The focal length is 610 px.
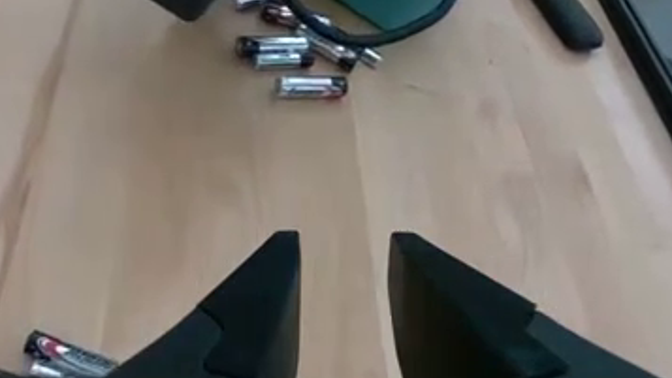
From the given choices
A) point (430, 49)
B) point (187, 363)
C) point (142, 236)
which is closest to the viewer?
point (187, 363)

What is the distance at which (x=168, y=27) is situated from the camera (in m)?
0.393

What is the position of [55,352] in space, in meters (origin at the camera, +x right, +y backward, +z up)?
(-0.120, -0.256, -0.070)

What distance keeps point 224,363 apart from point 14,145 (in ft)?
0.966

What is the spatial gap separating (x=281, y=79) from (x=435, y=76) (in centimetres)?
13.6

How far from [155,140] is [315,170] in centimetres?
9.7

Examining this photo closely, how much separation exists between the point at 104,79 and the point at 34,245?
0.114 m

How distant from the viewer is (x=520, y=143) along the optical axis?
1.515 ft

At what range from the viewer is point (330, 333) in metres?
0.319

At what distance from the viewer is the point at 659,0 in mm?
2697

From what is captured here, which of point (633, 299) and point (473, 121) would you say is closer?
point (633, 299)

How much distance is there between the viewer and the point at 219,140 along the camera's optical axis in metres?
0.358

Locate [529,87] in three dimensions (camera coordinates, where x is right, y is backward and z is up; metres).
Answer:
(0.158, -0.507, 0.084)

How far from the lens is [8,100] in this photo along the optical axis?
12.56 inches

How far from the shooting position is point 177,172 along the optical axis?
336 mm

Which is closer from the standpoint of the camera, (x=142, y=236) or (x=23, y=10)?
(x=142, y=236)

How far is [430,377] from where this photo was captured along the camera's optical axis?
8.6 cm

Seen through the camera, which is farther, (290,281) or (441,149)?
(441,149)

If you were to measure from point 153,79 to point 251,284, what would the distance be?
312 mm

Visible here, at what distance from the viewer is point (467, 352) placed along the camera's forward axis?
0.242 feet

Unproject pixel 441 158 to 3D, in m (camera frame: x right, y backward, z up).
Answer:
(0.071, -0.422, 0.021)

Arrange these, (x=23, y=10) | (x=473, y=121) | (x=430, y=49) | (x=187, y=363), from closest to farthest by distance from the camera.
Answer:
1. (x=187, y=363)
2. (x=23, y=10)
3. (x=473, y=121)
4. (x=430, y=49)

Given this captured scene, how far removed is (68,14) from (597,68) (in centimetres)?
44.8
